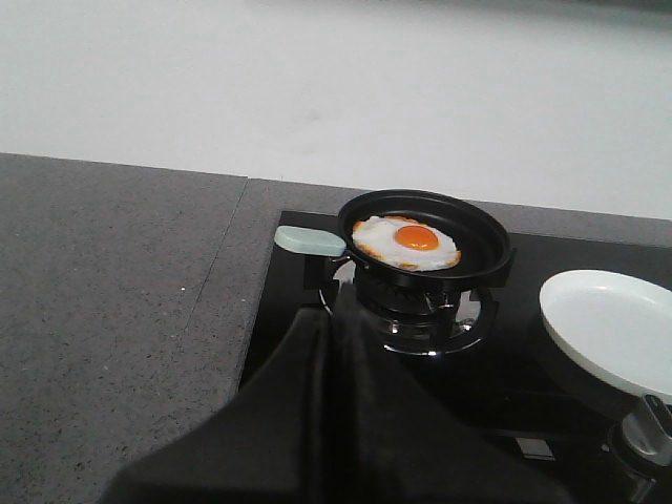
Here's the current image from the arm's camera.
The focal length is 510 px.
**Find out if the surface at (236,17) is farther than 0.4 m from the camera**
Yes.

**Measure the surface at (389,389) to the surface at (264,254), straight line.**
Straight line: 0.517 m.

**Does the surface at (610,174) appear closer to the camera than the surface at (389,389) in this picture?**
No.

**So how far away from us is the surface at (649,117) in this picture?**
0.715 m.

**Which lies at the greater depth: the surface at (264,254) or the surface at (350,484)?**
Looks like the surface at (264,254).

